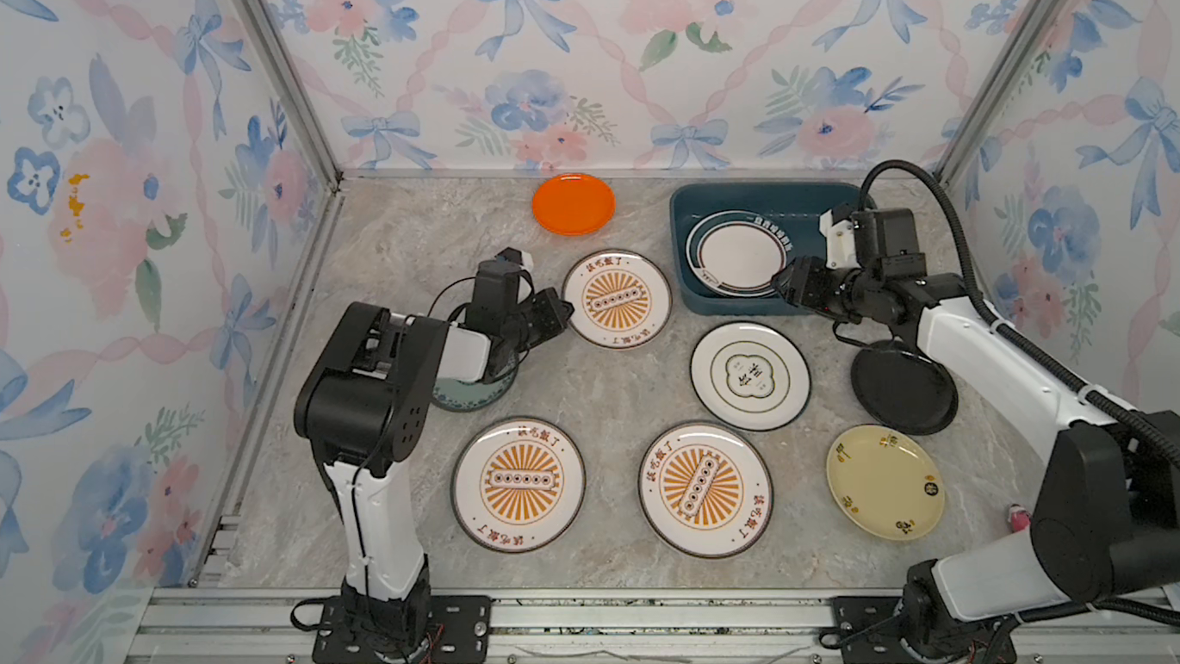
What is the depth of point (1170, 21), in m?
0.785
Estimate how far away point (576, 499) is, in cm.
83.5
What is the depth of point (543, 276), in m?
1.084
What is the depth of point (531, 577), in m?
0.796
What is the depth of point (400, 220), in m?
1.158
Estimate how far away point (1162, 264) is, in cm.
78.2
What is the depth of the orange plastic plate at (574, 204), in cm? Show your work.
Edge pixels: (532, 204), (616, 204)
True span: about 15.3 cm
Apparent span = 616 - 532 = 84 px
Focal length: about 640 px
Depth = focal length * true span / apparent span = 640 * 15.3 / 84 = 116.6 cm
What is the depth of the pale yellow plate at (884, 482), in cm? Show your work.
Edge pixels: (828, 482), (940, 482)
True span: about 15.0 cm
Apparent span = 940 - 828 = 112 px
Depth = focal length * true span / apparent span = 640 * 15.0 / 112 = 85.7 cm
